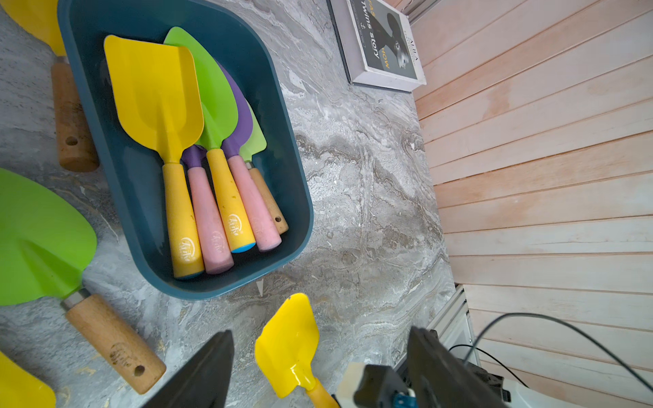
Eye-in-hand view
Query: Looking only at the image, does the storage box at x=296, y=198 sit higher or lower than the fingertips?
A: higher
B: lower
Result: A
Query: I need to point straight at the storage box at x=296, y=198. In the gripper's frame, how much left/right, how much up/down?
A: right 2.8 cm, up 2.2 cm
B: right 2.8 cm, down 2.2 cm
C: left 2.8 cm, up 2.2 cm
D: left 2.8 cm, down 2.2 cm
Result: D
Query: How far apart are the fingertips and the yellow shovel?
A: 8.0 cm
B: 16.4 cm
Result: B
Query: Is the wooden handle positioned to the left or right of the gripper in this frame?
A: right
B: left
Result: B
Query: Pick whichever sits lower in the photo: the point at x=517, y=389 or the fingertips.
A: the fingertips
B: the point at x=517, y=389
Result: B
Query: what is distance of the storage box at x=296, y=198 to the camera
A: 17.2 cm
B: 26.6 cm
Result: B
